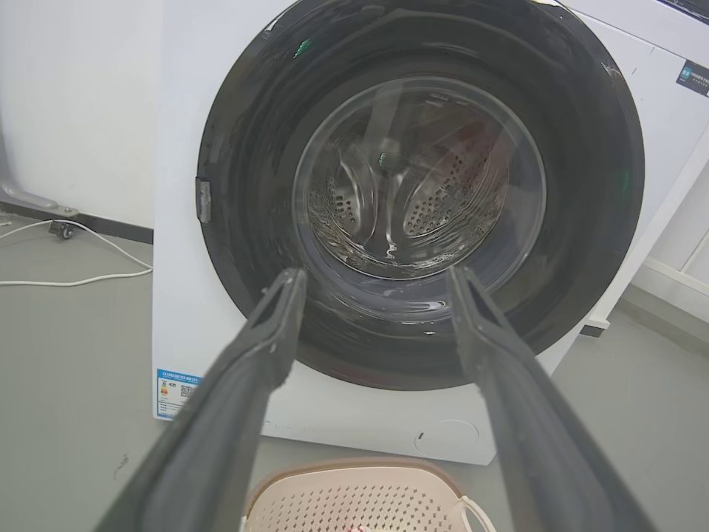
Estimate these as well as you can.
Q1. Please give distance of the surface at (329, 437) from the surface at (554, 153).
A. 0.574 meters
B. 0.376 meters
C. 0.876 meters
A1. A. 0.574 meters

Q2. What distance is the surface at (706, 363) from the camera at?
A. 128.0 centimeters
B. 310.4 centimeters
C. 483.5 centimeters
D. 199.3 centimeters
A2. A. 128.0 centimeters

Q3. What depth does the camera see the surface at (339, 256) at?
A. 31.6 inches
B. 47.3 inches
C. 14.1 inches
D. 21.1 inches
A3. D. 21.1 inches

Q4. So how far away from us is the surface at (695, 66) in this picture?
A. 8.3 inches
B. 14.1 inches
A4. B. 14.1 inches

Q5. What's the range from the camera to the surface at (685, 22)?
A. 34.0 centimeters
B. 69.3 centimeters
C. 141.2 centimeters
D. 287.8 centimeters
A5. A. 34.0 centimeters

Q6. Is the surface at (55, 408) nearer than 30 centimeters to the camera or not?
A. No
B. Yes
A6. A. No

